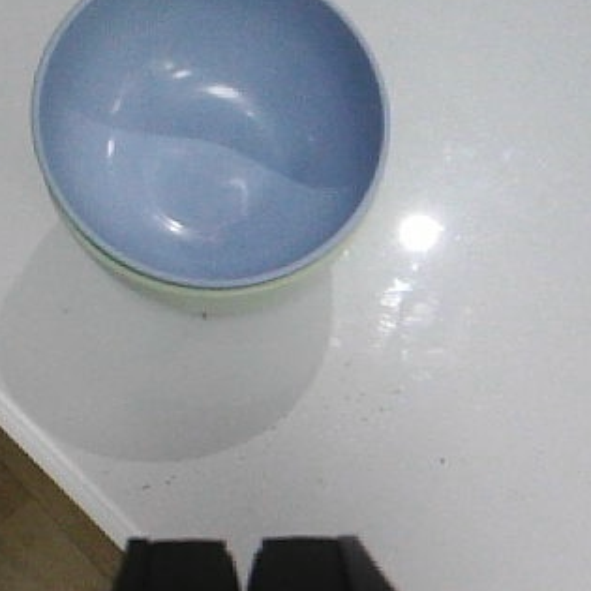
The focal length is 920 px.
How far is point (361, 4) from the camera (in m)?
0.469
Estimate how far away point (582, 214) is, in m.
0.421
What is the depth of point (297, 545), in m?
0.113
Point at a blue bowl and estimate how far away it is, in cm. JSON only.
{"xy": [209, 113], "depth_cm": 41.1}
